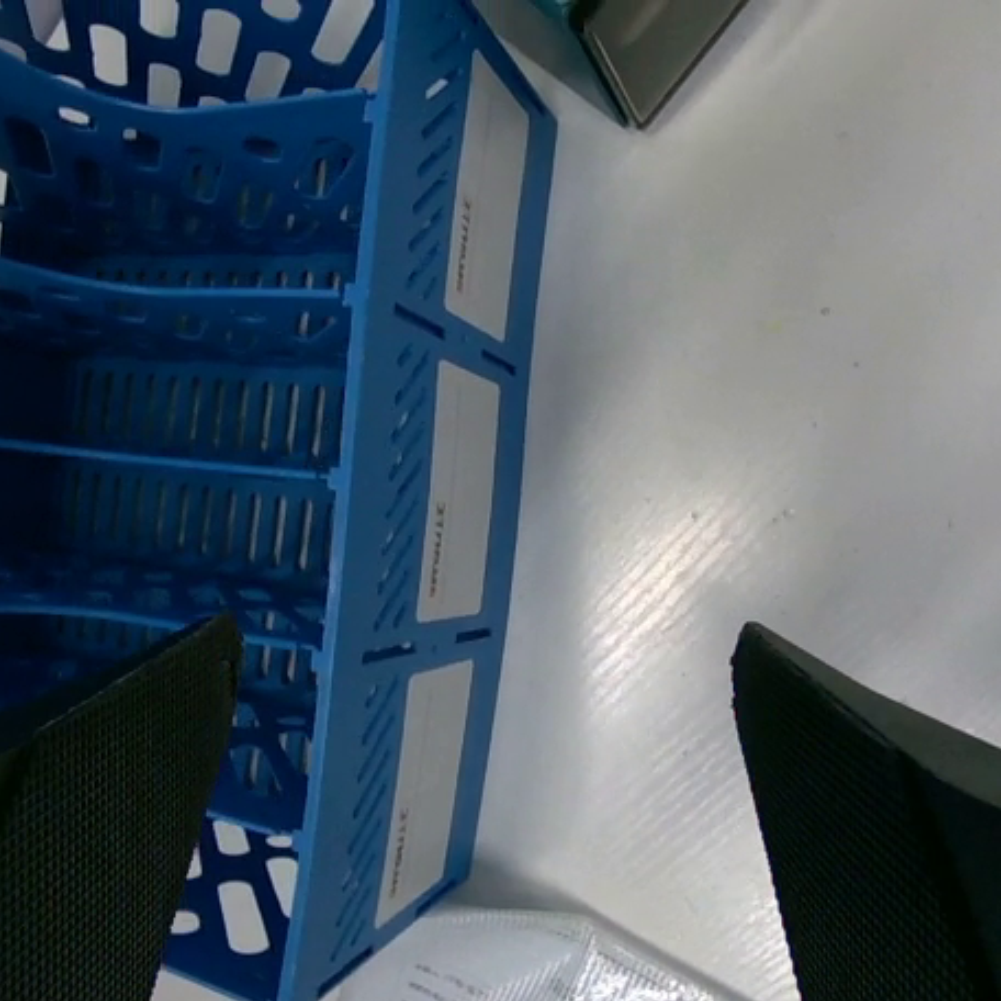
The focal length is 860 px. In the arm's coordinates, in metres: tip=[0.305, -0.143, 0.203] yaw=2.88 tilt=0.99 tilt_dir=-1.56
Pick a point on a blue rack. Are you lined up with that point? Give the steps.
Blue rack: at (178, 268)
Going straight down, the gripper lands at: (698, 605)
Offset right in the image ~ -0.238 m
Offset up in the image ~ 0.154 m
Image right, in the arm's axes = (cos(yaw), sin(yaw)) = (cos(2.88), sin(2.88)) = (-0.966, 0.259)
Image up, in the arm's axes = (-sin(yaw), cos(yaw)) = (-0.259, -0.966)
Move = offset right * image right + offset up * image up = -0.238 * (-0.966, 0.259) + 0.154 * (-0.259, -0.966) = (0.190, -0.210) m
Target = tip + move = (0.305, -0.143) + (0.190, -0.210) = (0.495, -0.353) m
Distance to move = sqrt(0.190**2 + (-0.210)**2) = 0.283 m
Lined up (within 0.02 m)? 0.283 >= 0.02, so no
